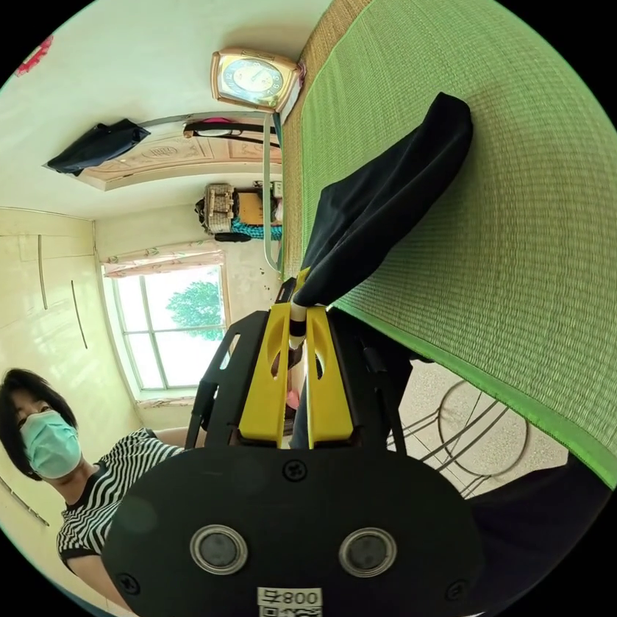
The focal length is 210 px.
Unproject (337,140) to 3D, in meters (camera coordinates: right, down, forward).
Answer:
(0.083, -0.452, 0.451)

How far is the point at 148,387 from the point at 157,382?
1.113 feet

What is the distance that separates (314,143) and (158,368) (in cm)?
491.4

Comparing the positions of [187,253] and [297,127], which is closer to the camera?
[297,127]

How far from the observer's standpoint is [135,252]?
268.3cm

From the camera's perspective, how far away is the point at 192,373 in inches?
155.16

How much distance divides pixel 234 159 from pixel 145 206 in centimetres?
190.4

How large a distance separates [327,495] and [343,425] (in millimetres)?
26

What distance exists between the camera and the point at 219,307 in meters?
3.66

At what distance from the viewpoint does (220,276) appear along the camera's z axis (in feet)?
10.88

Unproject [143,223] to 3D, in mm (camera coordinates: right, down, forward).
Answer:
(-2758, -1457, 2620)

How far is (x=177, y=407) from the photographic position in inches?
141.62

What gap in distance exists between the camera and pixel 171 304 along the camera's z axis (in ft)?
11.13

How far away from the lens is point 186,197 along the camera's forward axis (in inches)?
96.85

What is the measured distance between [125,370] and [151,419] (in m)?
1.33

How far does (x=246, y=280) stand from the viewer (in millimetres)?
3479

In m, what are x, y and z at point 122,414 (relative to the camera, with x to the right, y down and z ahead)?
(-3.762, 2.154, 2.795)

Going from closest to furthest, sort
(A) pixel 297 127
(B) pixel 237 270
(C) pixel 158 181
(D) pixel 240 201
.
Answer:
1. (A) pixel 297 127
2. (C) pixel 158 181
3. (D) pixel 240 201
4. (B) pixel 237 270

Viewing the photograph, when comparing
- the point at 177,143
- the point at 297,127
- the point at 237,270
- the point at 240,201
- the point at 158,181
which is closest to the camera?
the point at 297,127

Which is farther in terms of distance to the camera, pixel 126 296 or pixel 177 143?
pixel 126 296

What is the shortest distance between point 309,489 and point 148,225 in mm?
4005

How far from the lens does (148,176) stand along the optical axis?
161.8 centimetres

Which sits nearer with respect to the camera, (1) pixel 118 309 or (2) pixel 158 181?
(2) pixel 158 181
